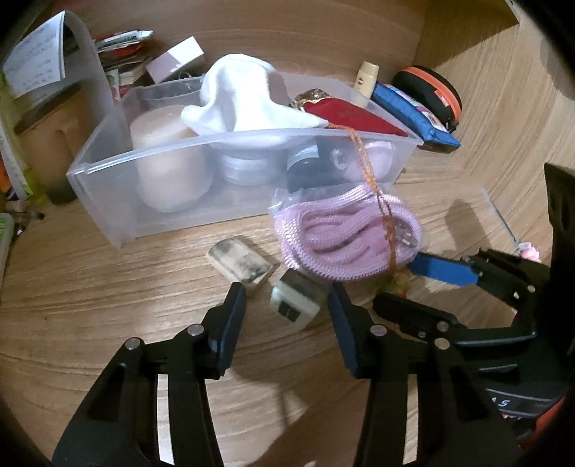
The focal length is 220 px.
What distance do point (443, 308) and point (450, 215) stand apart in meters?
0.130

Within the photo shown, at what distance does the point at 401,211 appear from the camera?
0.160 m

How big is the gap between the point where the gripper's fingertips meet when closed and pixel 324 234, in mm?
43

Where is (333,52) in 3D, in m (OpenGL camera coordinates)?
(0.083, 0.322, -0.292)

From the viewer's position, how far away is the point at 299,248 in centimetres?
12.7

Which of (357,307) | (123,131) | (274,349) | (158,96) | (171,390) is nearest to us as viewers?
(171,390)

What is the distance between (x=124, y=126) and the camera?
0.458 feet

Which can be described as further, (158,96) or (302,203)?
(158,96)

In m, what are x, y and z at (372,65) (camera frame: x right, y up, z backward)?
(0.148, 0.292, -0.281)

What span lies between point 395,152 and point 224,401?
20.7cm

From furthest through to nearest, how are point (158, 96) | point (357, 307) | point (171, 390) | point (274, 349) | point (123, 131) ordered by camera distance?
point (158, 96)
point (123, 131)
point (274, 349)
point (357, 307)
point (171, 390)

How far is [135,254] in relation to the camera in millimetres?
135

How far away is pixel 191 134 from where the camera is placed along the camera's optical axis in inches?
4.81

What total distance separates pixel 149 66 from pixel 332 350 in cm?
34.1

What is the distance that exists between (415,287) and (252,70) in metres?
0.200

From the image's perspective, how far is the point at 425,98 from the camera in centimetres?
27.8

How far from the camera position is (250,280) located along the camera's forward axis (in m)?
0.127

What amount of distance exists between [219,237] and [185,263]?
1.26 inches

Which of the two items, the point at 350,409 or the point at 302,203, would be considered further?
the point at 302,203

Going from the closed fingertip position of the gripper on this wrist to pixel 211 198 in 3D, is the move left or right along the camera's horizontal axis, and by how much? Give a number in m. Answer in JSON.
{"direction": "left", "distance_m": 0.049}

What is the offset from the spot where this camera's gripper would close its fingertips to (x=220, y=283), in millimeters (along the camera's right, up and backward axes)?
(-43, 2, -3)

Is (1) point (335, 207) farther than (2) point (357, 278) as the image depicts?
Yes

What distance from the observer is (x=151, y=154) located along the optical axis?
92mm

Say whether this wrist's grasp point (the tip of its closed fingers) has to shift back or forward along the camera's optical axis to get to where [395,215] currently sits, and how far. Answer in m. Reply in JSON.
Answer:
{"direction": "forward", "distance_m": 0.027}

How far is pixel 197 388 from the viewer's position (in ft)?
0.157

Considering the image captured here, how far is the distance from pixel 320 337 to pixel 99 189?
0.157 meters

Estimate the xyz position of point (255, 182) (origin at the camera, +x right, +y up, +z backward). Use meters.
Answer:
(-0.020, 0.032, -0.139)
